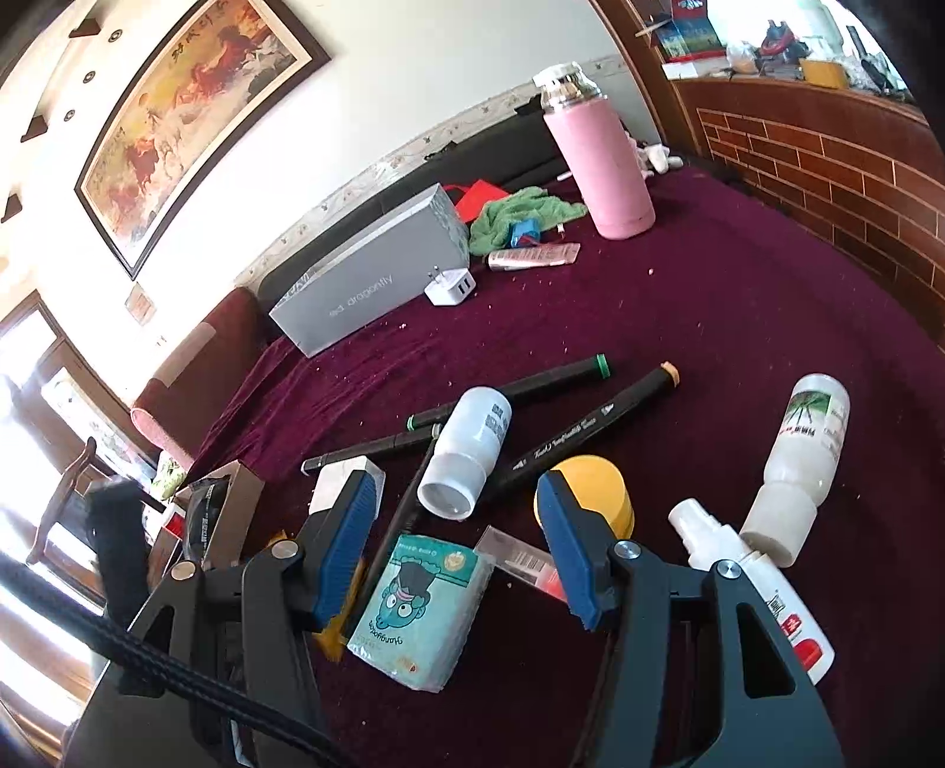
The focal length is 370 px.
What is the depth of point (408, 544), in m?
0.176
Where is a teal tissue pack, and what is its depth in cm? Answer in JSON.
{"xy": [423, 609], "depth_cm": 14.3}
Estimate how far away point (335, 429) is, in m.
0.336
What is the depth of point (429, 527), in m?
0.202
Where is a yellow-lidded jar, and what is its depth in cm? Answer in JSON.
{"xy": [597, 491], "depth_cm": 13.1}
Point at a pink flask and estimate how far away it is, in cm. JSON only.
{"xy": [603, 160], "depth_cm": 25.6}
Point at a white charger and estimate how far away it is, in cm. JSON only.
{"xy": [450, 288], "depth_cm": 37.0}
